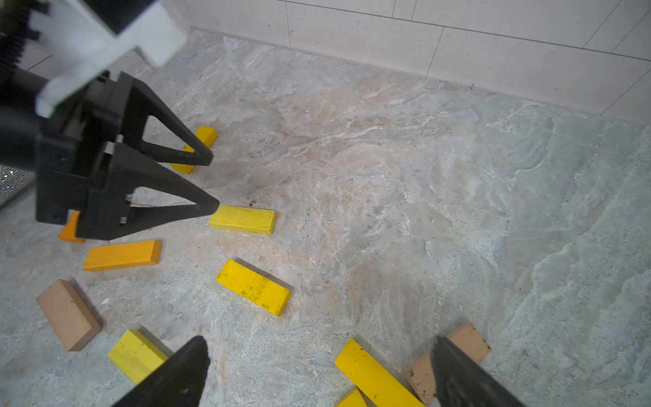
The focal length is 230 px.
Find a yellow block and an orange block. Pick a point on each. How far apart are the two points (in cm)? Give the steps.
Yellow block: at (268, 294), depth ≈ 27.7 cm
Orange block: at (141, 253), depth ≈ 31.1 cm
Difference across the image ≈ 18.5 cm
Depth difference = 31.1 − 27.7 = 3.4 cm
Straight-line distance = √(difference across the image² + depth difference²) = √(18.5² + 3.4²) = 18.8 cm
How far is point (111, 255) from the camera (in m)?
0.31
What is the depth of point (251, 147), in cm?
40.7
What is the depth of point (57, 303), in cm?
28.8
